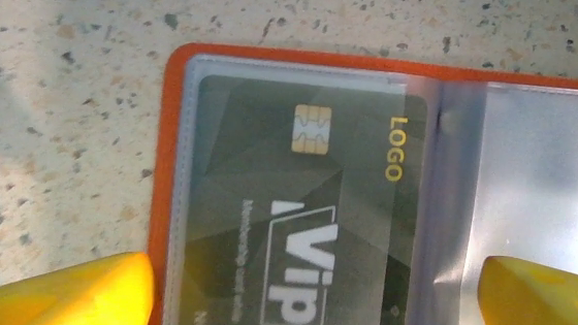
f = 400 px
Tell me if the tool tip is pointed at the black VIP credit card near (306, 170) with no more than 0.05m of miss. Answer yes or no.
Yes

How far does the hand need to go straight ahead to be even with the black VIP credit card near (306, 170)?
1.5cm

